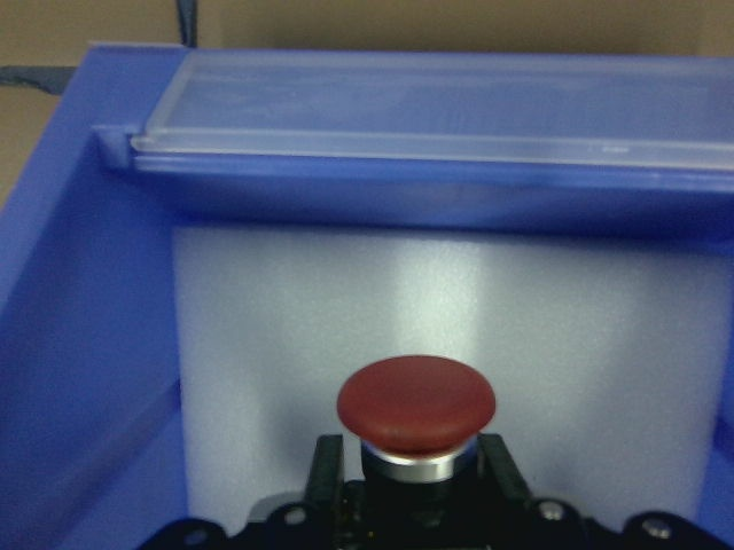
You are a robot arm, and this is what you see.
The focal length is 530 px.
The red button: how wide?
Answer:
Around 0.040 meters, I'd say.
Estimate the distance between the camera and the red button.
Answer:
The red button sits about 0.134 meters away.
